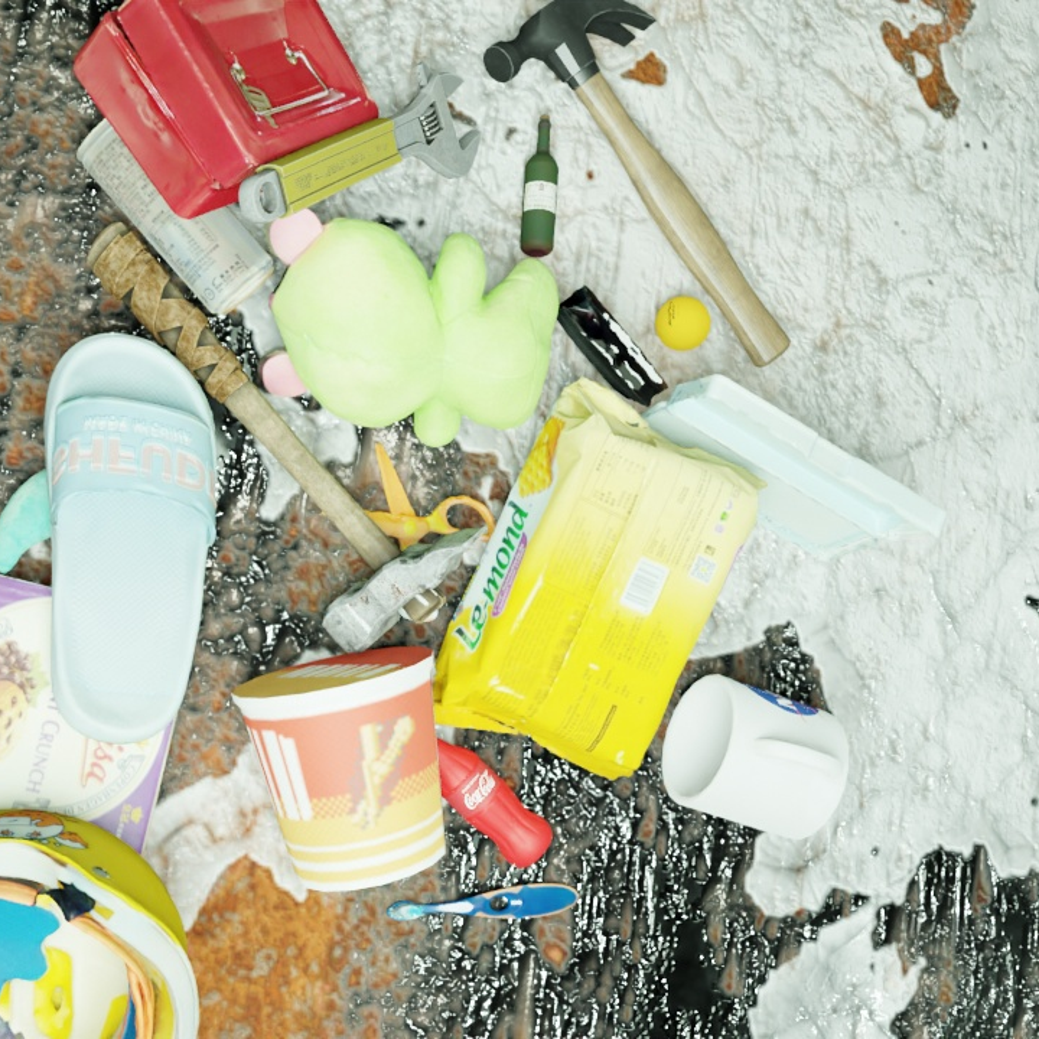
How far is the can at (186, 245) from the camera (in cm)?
85.4
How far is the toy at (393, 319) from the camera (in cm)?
85.5
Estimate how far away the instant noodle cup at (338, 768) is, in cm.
81.2
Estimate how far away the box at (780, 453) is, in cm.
92.0
